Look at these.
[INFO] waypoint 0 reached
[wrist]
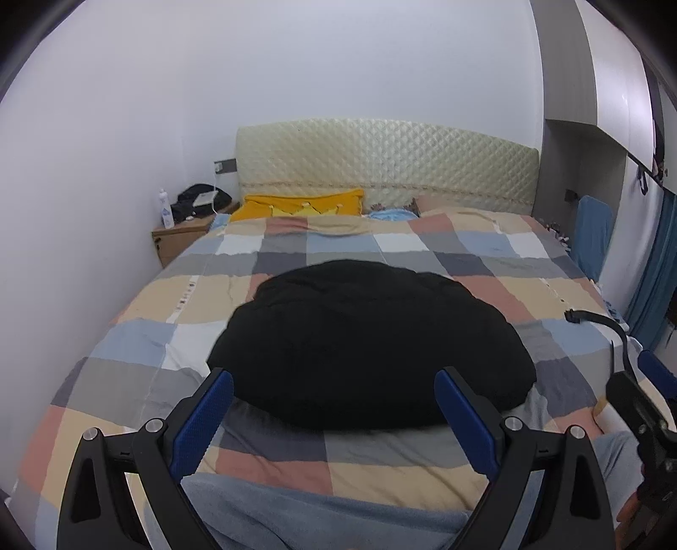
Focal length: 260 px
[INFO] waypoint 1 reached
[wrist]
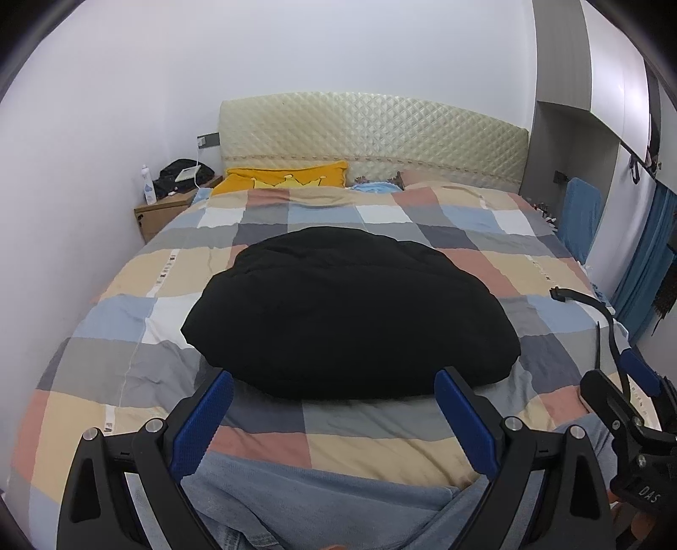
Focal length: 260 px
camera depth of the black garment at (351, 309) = 0.329 m.
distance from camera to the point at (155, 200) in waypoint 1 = 1.097 m.
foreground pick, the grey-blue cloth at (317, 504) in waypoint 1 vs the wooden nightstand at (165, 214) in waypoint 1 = The grey-blue cloth.
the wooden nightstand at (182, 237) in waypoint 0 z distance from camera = 1.195 m.
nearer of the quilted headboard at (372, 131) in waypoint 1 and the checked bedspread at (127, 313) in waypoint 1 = The checked bedspread.
